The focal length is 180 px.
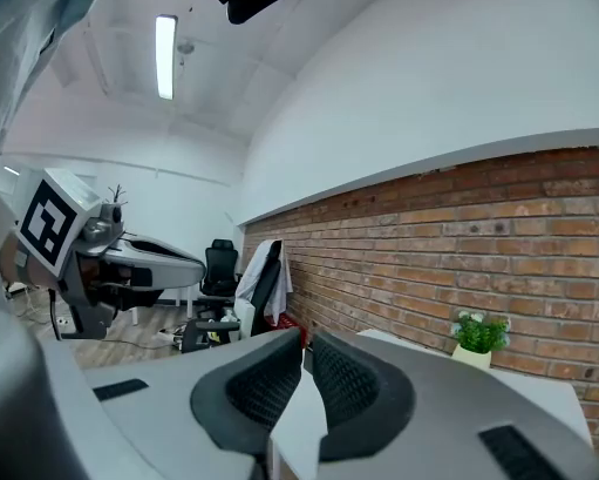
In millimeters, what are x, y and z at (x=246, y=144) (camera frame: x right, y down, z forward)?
(-1078, -1917, 3256)

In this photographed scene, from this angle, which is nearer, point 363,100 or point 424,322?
point 424,322

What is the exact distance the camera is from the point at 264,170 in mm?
2052

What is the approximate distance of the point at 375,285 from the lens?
78.1 cm

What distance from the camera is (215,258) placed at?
2.632 m

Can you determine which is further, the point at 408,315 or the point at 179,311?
the point at 179,311

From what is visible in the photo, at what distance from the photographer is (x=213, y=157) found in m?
2.925

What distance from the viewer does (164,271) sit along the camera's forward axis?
0.151 m

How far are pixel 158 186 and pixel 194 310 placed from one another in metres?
2.075

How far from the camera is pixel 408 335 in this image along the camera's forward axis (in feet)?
1.968

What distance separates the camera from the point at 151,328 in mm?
1612

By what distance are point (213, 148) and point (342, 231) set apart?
313.2cm

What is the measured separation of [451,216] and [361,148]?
19.89 inches

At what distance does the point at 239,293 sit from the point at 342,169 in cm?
112.0

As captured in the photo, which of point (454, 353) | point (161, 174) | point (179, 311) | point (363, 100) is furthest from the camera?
point (161, 174)

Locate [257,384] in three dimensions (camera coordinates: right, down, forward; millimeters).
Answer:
(-20, 66, 67)

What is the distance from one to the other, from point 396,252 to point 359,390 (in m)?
0.766

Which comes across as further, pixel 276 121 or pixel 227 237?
pixel 227 237

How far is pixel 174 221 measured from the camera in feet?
8.368

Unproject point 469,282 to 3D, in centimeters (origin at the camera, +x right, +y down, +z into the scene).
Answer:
(58.0, 14.6, 44.9)

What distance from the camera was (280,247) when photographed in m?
1.231

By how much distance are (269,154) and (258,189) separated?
0.448 meters

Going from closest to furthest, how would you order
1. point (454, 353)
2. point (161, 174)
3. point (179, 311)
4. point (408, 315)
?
1. point (454, 353)
2. point (408, 315)
3. point (179, 311)
4. point (161, 174)
